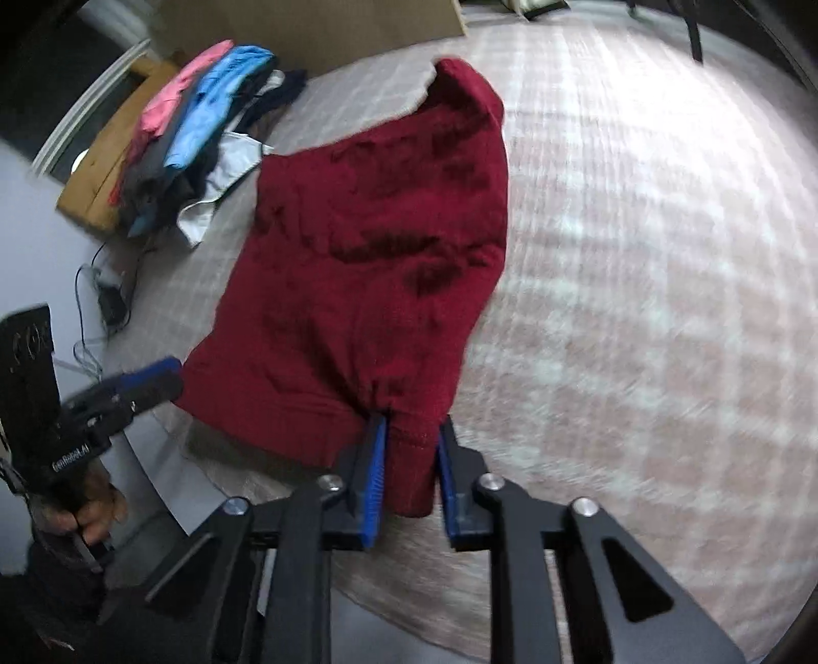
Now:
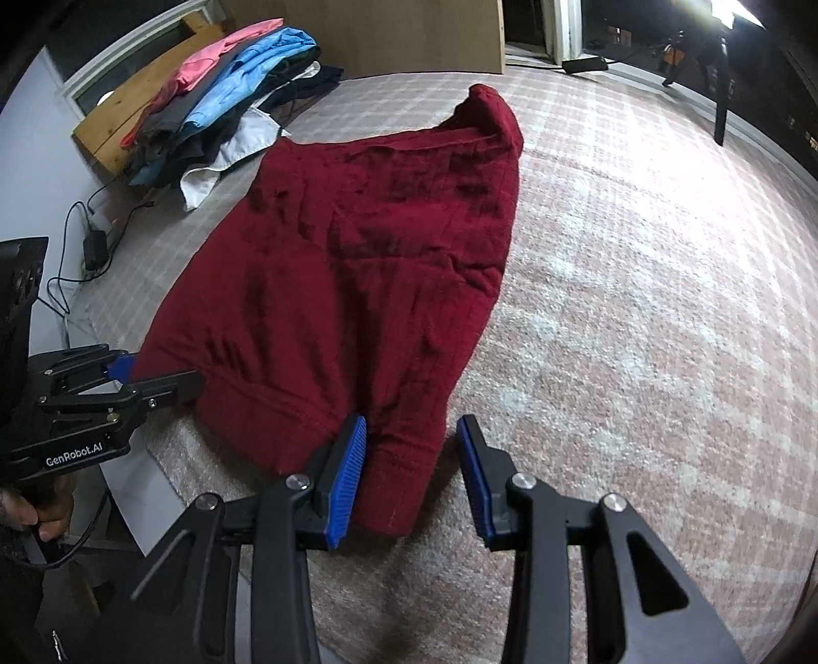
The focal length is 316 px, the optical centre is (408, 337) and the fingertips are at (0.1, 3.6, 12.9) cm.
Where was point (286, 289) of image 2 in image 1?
[299, 302]
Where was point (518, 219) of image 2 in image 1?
[518, 186]
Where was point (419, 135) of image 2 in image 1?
[398, 121]
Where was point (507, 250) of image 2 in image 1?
[505, 222]
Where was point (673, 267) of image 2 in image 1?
[682, 203]
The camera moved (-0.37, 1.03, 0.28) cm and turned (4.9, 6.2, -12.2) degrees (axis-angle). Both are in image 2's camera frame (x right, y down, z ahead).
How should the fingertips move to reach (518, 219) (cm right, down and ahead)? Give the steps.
Match in image 1: (518, 186)
Lens distortion: too large to triangulate
Depth: about 17.7 cm
Right of the camera: about 6.8 cm
Down from the camera: about -7.3 cm
From the fingertips = (right, down, depth) - fingertips = (6.8, -7.3, 17.7) - (0.1, 3.6, 12.9) = (6.7, -10.9, 4.8) cm
If I closed now, would that point be between the fingertips? no
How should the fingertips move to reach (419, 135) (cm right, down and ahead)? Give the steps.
Match in image 1: (398, 121)
Lens distortion: too large to triangulate
Depth: about 18.7 cm
Right of the camera: about 0.8 cm
Down from the camera: about -14.0 cm
From the fingertips = (right, down, depth) - fingertips = (0.8, -14.0, 18.7) - (0.1, 3.6, 12.9) = (0.7, -17.6, 5.8) cm
If I closed now, would that point be between the fingertips? no
